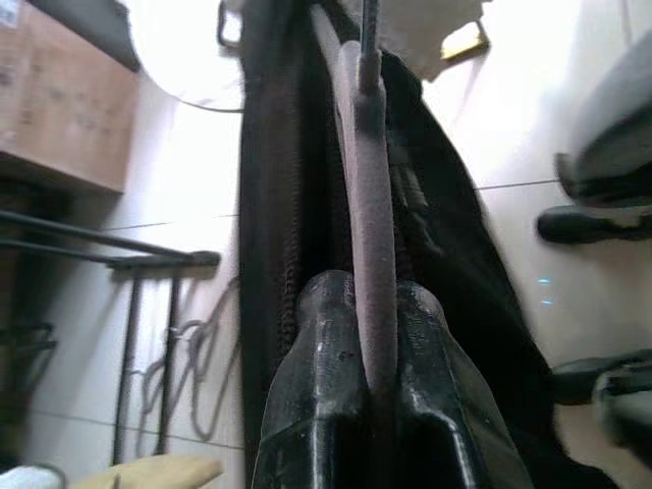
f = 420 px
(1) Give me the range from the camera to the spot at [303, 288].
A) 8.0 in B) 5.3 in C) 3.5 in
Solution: C
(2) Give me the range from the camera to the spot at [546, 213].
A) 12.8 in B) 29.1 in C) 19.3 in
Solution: B
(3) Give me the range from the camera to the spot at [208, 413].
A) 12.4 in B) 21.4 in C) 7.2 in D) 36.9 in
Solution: D
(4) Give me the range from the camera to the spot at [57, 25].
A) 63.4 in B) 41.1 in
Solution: B
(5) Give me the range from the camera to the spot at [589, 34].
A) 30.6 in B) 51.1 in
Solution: A
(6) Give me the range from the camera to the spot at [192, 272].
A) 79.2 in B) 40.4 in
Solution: B
